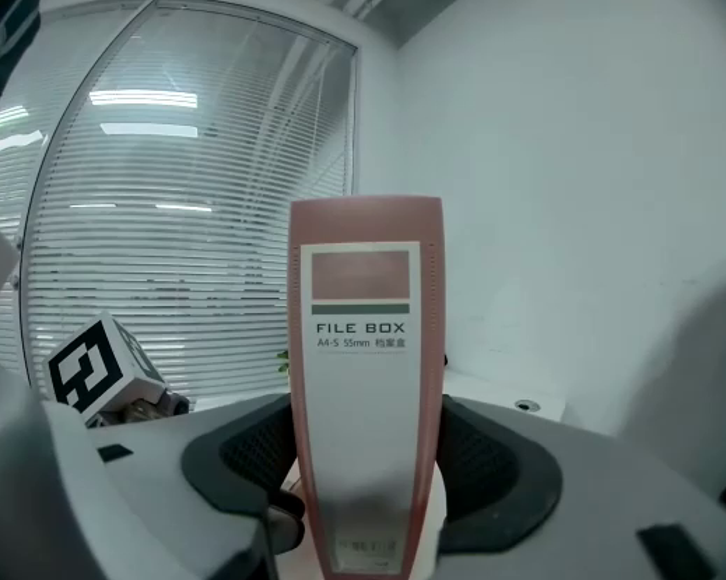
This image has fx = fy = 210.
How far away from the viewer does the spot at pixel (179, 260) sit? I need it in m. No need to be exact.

Around 0.48 metres.

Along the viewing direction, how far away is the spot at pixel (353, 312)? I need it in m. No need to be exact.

Around 0.07 metres.

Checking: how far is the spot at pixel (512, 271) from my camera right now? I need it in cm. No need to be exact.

Around 55 centimetres.

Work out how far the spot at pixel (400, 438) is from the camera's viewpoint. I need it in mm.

Around 67 millimetres.

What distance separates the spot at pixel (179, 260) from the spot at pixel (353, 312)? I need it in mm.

Around 655 millimetres.

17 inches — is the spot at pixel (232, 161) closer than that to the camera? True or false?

False.

